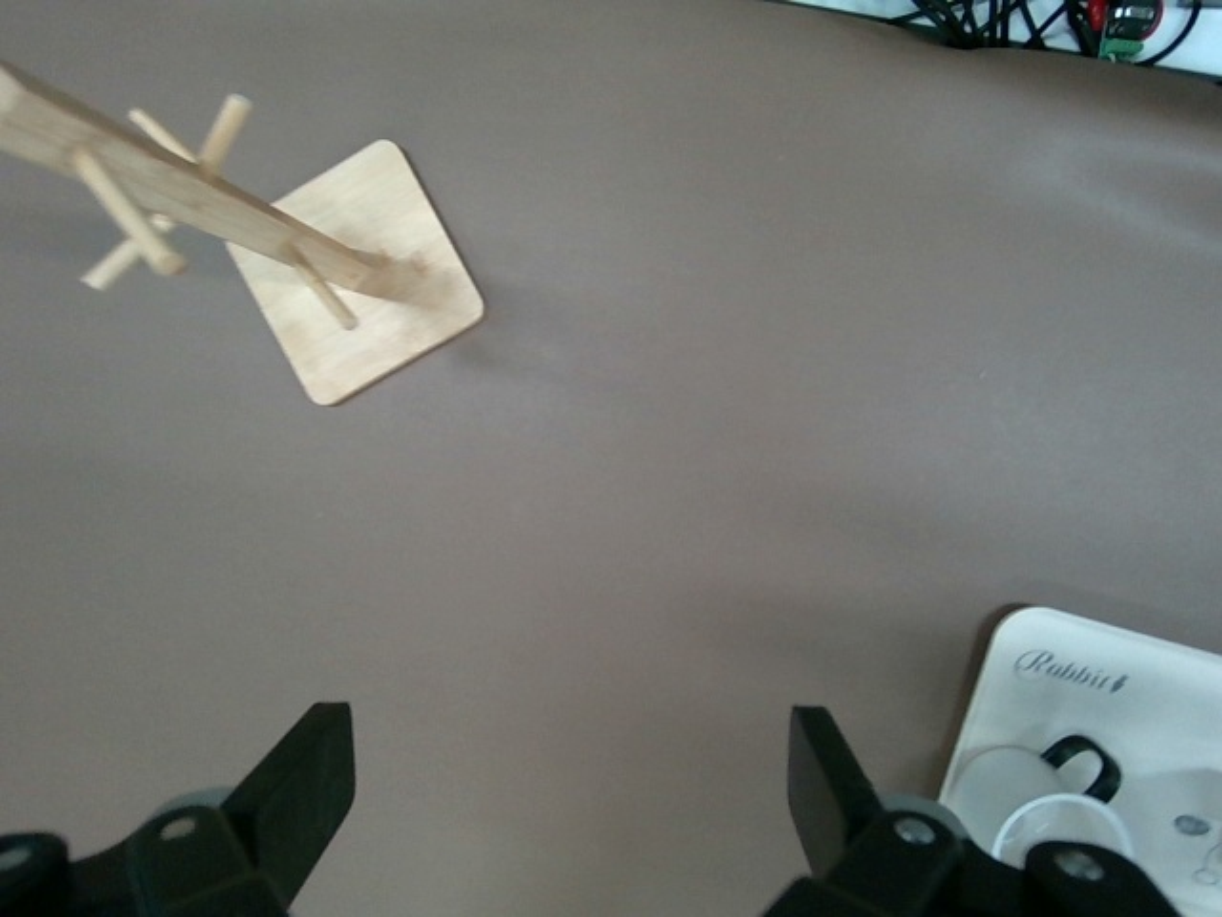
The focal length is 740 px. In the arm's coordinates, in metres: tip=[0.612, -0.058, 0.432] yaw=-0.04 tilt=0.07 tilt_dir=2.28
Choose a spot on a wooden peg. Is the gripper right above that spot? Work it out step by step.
Wooden peg: at (163, 258)
Where the gripper would land: (632, 524)
Offset right in the image ≈ -0.157 m
Offset up in the image ≈ 0.137 m
Image right, in the arm's axes = (cos(yaw), sin(yaw)) = (cos(-0.04), sin(-0.04)) = (0.999, -0.040)
Image up, in the arm's axes = (-sin(yaw), cos(yaw)) = (0.040, 0.999)
Move = offset right × image right + offset up × image up = -0.157 × (0.999, -0.040) + 0.137 × (0.040, 0.999) = (-0.151, 0.143) m
New position = tip + move = (0.612, -0.058) + (-0.151, 0.143) = (0.461, 0.085) m
Distance to move = √((-0.151)² + 0.143²) = 0.208 m
Lined up (within 0.02 m)? 0.208 ≥ 0.02, so no
